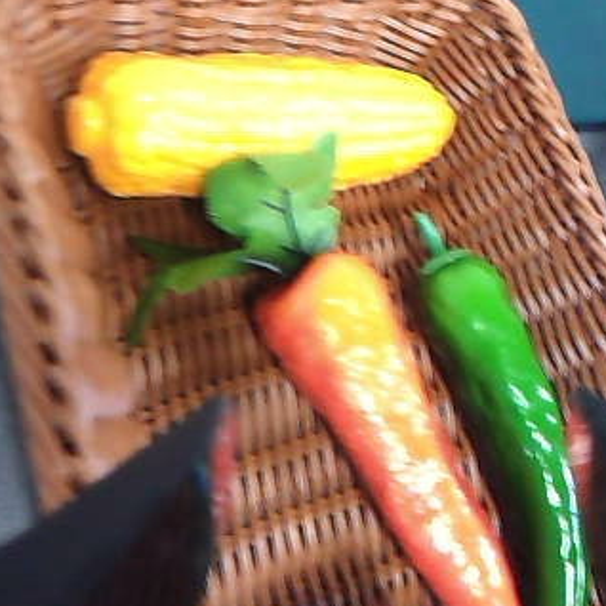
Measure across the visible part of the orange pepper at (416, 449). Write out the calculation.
Actual size ≈ 12.7 cm
Opposite edges: (301, 275), (519, 604)
Size in pixels = √((519 - 301)² + (604 - 275)²) = 395 px
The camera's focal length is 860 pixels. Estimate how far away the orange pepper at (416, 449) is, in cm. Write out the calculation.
Distance = focal length × actual size / size in pixels = 860 × 12.7 / 395 = 27.7 cm
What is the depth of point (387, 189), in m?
0.34
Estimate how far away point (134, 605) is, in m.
0.09
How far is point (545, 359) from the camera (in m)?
0.32
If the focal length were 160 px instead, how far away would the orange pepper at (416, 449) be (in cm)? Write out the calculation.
Distance = focal length × actual size / size in pixels = 160 × 12.7 / 395 = 5.1 cm
